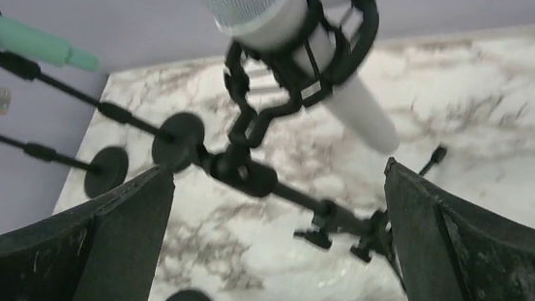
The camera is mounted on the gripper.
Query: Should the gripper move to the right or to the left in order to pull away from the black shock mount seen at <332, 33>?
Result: Left
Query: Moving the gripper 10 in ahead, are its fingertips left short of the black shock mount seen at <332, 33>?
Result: No
